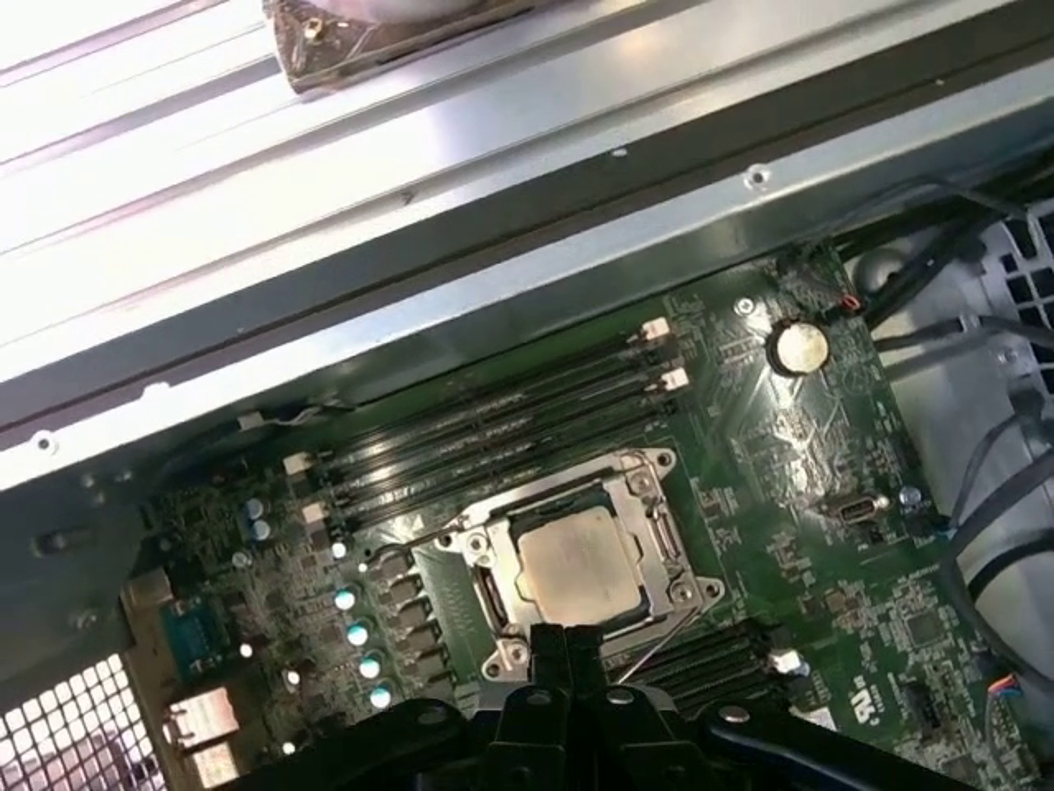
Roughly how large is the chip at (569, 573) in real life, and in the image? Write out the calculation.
Real size ≈ 4.5 cm
Endpoints: (527, 588), (637, 551)
Apparent size = √((637 − 527)² + (588 − 551)²) = 116 px
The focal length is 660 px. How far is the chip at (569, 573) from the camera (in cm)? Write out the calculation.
Distance = focal length × real size / apparent size = 660 × 4.5 / 116 = 25.6 cm
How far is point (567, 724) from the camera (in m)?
0.105
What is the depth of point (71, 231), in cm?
29.6
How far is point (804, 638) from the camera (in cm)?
26.0
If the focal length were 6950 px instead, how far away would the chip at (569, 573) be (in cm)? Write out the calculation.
Distance = focal length × real size / apparent size = 6950 × 4.5 / 116 = 269.6 cm
